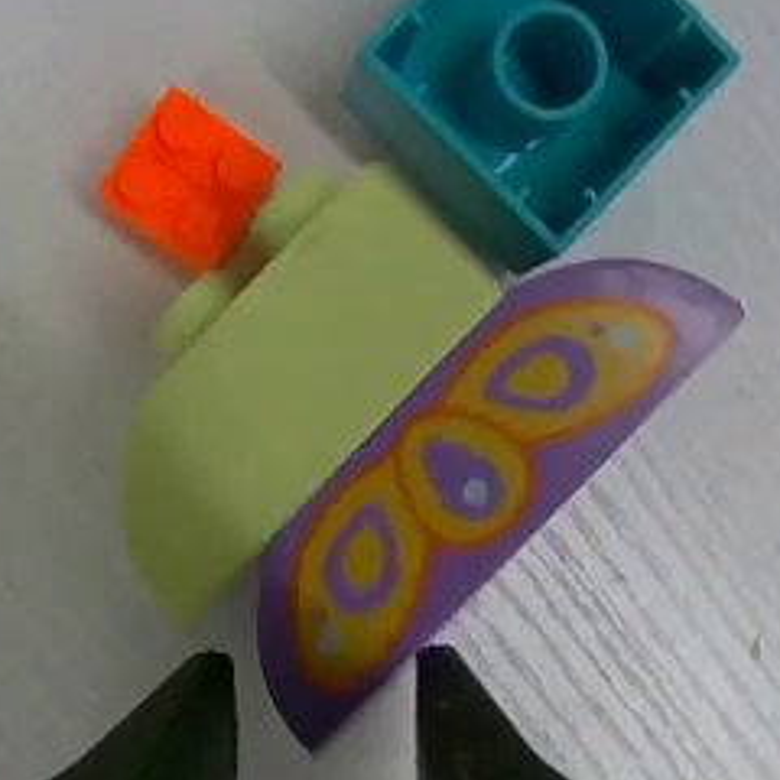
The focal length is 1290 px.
Input: Going by the photo, to move the small orange brick near (193, 167) to where the teal brick near (550, 60) is, would you go right or left?
Output: right
Input: What displacement of the teal brick near (550, 60), in camera-frame left/right, up/down and forward/back, would make it coincide with the lime wedge near (303, 391)? Report lengths in cm. Positive means right and up and forward.
Output: -2.8, -4.2, -2.7
Input: Would the robot find the small orange brick near (193, 167) narrow enough for its fingers, which open to 4 centimetres? (yes/no)
Output: Yes
